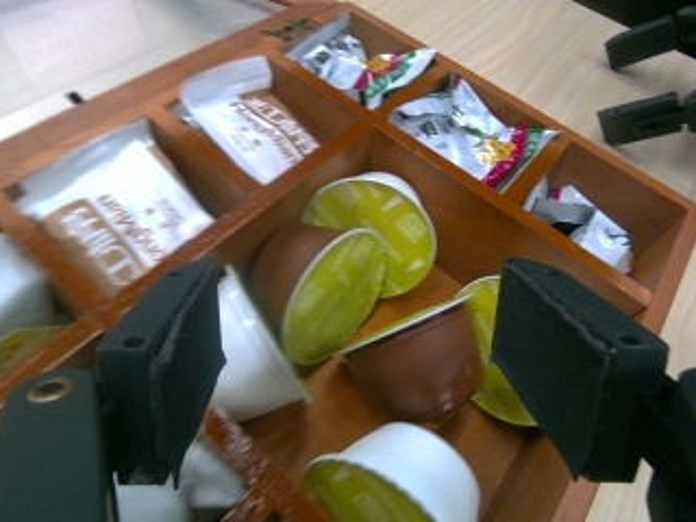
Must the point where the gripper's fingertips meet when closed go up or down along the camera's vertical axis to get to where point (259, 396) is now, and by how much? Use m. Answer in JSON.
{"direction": "down", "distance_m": 0.031}

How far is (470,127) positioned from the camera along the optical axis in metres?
0.218

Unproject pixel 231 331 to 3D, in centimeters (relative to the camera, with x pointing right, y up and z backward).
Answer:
(-3.3, -2.0, -13.3)

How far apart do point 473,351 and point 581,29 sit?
357 millimetres

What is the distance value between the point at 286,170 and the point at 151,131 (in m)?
0.055

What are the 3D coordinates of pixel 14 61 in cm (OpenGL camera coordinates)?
(-18.2, 10.9, -24.3)

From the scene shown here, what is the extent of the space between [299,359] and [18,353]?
85mm

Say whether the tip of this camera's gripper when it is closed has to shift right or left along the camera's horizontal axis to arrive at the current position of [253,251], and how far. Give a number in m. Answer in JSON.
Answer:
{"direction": "left", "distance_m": 0.035}

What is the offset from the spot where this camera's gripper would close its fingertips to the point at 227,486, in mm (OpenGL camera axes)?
(-30, -47, 2)

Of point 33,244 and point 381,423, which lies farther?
point 381,423

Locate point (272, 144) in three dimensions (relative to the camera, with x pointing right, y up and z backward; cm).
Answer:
(-3.1, 4.7, -19.0)

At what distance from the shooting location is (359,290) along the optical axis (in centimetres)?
17.6

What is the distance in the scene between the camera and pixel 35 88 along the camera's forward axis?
0.235 meters

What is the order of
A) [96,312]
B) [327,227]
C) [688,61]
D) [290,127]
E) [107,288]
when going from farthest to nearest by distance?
[688,61] > [290,127] > [327,227] > [107,288] > [96,312]

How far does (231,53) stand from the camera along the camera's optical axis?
207 mm

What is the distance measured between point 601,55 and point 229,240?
0.360 meters

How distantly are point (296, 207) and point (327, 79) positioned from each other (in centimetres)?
7.8

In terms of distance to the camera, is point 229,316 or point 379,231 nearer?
point 229,316

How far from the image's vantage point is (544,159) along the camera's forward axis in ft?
0.670

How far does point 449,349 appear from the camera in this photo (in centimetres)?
15.0

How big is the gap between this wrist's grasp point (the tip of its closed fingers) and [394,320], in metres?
0.089

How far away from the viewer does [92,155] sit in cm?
16.0

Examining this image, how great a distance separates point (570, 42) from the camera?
381 millimetres

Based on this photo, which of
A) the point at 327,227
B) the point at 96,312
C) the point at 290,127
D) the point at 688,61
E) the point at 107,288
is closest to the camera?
the point at 96,312

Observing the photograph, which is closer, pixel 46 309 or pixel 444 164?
pixel 46 309

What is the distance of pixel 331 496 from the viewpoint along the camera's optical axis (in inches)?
5.19

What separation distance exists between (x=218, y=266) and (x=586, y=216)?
0.138 metres
